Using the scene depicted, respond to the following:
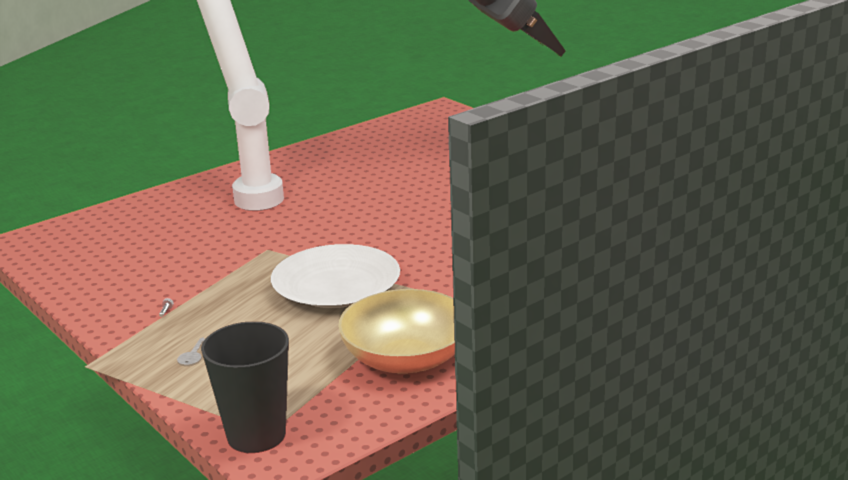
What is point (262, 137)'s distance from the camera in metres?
1.689

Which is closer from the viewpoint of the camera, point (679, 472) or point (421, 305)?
point (679, 472)

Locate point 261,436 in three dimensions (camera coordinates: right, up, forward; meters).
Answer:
(-0.166, -0.201, 1.173)

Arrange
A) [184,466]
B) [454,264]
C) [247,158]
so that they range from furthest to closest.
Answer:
1. [184,466]
2. [247,158]
3. [454,264]

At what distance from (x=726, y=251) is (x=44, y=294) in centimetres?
97.5

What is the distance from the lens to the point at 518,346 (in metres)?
0.742

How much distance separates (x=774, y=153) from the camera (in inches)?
33.91

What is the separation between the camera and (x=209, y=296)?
4.881 feet

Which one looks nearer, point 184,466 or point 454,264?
point 454,264

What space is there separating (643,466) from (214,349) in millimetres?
489

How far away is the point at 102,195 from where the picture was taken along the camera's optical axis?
11.059ft

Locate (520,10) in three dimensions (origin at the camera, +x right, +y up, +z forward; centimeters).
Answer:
(13.4, 31.8, 158.8)

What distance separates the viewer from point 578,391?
80.1cm

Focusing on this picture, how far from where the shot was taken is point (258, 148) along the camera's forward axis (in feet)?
5.549

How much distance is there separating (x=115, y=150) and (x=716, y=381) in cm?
306.0

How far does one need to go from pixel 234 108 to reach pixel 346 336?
475 mm

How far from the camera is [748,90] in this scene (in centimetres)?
81.3
